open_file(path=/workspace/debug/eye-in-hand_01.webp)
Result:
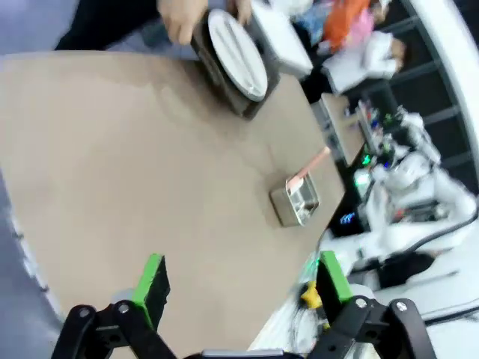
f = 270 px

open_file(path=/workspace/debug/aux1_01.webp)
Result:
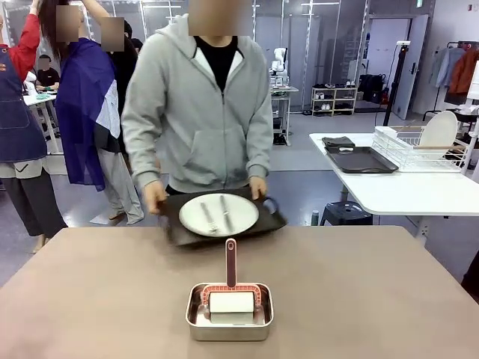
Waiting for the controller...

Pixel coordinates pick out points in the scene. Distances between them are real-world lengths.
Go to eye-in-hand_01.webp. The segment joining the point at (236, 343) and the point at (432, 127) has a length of 454.1 cm.
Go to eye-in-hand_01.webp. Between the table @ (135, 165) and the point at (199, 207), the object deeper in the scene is the point at (199, 207).
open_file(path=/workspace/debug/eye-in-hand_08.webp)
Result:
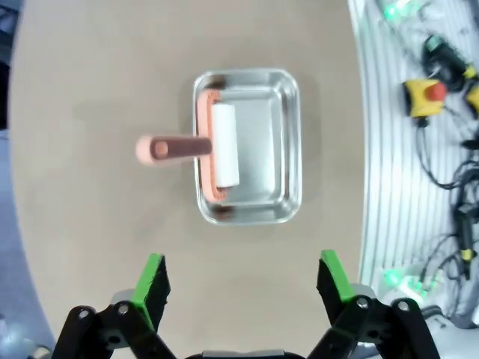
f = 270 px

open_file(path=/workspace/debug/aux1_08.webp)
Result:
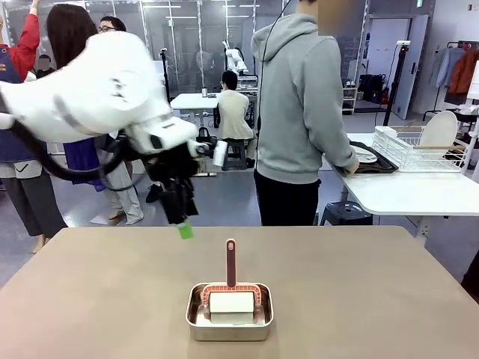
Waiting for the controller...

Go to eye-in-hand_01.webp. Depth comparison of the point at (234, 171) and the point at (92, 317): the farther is the point at (234, 171).
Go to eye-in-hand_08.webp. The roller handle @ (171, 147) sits 24.0 cm from the camera.
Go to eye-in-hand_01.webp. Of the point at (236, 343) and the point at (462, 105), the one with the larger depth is the point at (462, 105).
